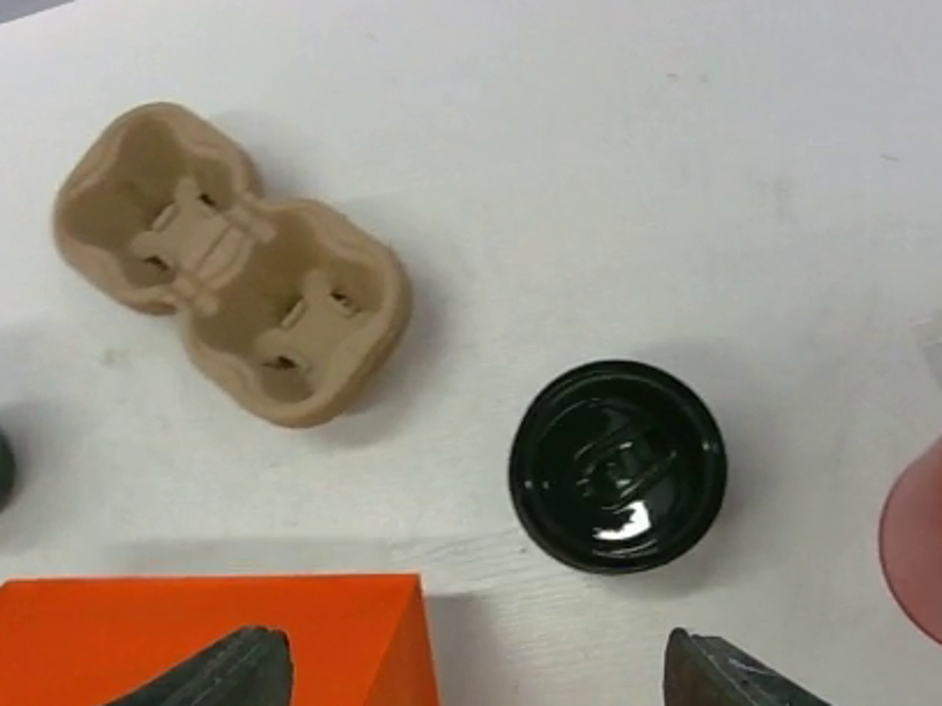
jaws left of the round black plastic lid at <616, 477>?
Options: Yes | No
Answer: Yes
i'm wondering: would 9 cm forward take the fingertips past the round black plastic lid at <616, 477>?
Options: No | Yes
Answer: No
